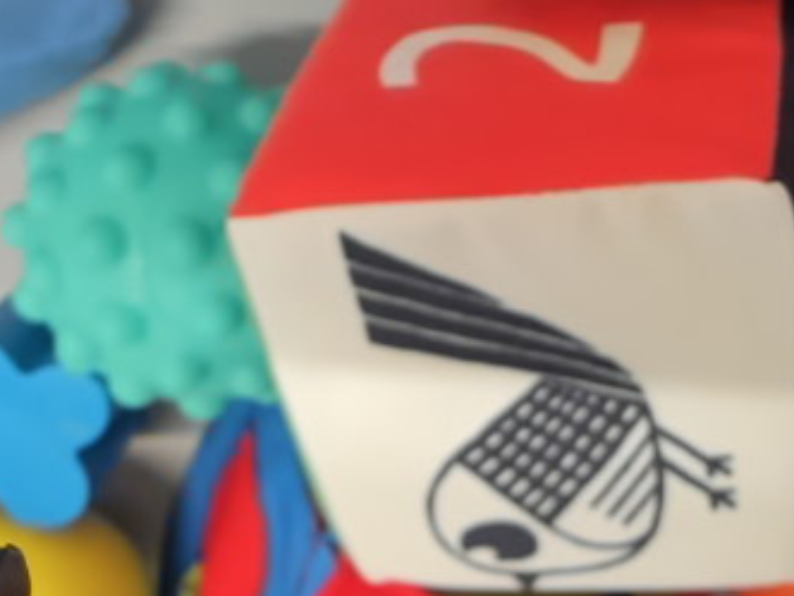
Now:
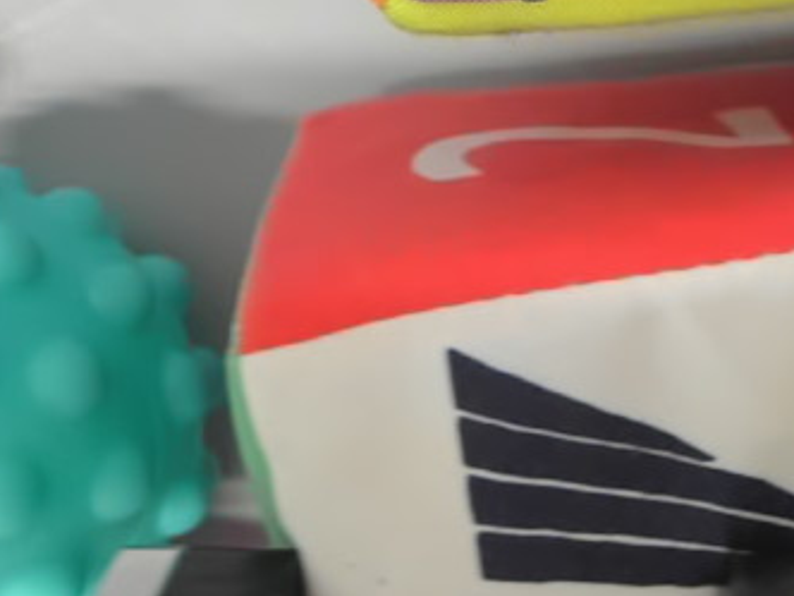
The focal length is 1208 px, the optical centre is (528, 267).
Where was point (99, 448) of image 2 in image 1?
hidden
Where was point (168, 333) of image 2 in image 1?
hidden
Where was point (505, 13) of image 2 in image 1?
out of view
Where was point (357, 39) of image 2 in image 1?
out of view
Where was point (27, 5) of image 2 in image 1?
out of view
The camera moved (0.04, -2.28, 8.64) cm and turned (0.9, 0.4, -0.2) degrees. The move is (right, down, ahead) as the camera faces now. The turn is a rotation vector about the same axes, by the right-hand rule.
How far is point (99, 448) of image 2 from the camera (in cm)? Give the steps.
In image 1: hidden, so can't triangulate
Depth by eye ≈ 13.6 cm
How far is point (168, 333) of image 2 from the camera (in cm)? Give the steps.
In image 1: hidden, so can't triangulate
Depth by eye ≈ 15.4 cm
